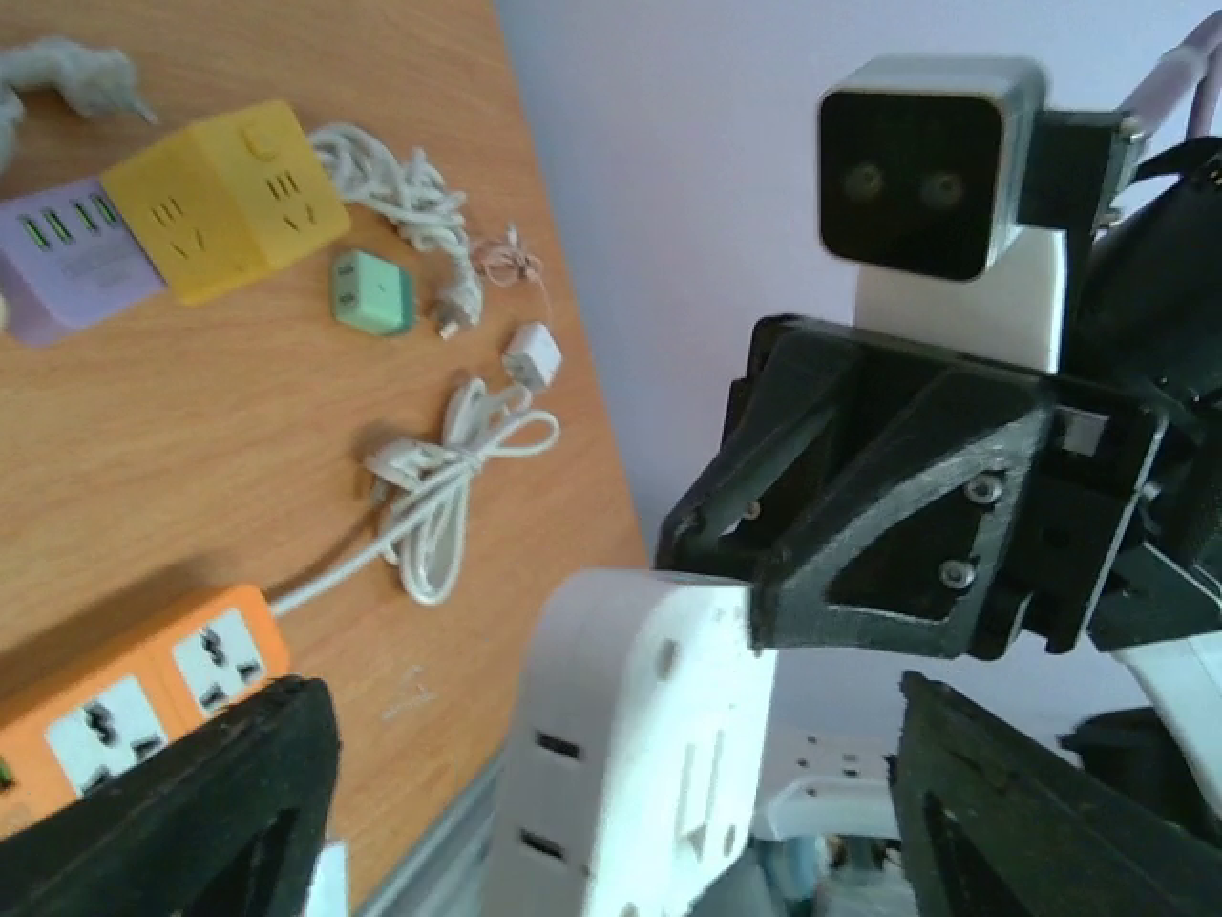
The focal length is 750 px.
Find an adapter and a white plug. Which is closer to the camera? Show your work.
Adapter: pixel (73, 266), depth ≈ 28.6 cm
White plug: pixel (531, 358), depth ≈ 59.1 cm
Compare the depths: 28.6 < 59.1
Closer: adapter
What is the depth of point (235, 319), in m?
0.382
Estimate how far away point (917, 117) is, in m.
0.153
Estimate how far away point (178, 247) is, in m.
0.303
